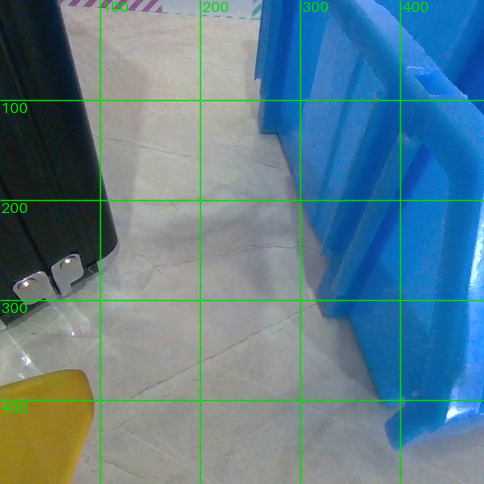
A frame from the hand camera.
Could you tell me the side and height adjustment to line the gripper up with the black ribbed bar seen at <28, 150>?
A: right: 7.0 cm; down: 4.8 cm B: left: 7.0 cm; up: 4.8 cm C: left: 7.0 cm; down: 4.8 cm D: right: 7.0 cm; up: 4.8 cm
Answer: B: left: 7.0 cm; up: 4.8 cm
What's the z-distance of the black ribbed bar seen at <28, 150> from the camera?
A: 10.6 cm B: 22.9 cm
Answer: A: 10.6 cm
